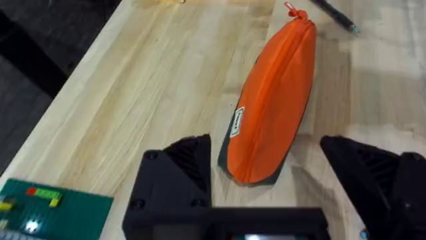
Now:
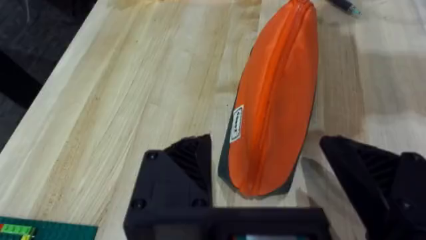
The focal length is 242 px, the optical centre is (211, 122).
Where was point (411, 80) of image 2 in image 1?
[395, 97]
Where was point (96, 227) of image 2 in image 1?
[112, 198]
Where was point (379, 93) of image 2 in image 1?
[365, 106]
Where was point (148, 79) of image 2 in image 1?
[164, 75]
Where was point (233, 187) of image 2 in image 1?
[229, 175]
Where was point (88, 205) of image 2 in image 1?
[107, 179]
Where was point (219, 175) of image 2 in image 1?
[218, 164]
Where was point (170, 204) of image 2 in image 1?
on the gripper
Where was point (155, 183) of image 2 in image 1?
on the gripper
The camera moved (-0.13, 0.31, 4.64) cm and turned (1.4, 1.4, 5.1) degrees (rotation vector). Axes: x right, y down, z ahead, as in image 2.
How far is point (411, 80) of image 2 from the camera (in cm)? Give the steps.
Match in image 1: (395, 97)
Lens distortion: small
Corrected for the turn = (395, 97) rotated by (-1.4, -1.4, -5.1) degrees = (383, 88)
Shift in x = 383 - 411 = -28 px
Pixels from centre = 383 - 211 = 172 px
Depth = (focal length × move right - pixels from centre × move ahead) / shift = (242 × (-0.13) - 172 × 4.64) / (-28) = (-31.46 - 798.08) / (-28) = -829.54 / (-28) = 29.6 cm
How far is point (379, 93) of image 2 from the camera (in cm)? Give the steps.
Match in image 1: (365, 106)
Lens distortion: small
Corrected for the turn = (365, 106) rotated by (-1.4, -1.4, -5.1) degrees = (355, 99)
Shift in x = 355 - 379 = -24 px
Pixels from centre = 355 - 211 = 144 px
Depth = (focal length × move right - pixels from centre × move ahead) / shift = (242 × (-0.13) - 144 × 4.64) / (-24) = (-31.46 - 668.16) / (-24) = -699.62 / (-24) = 29.2 cm
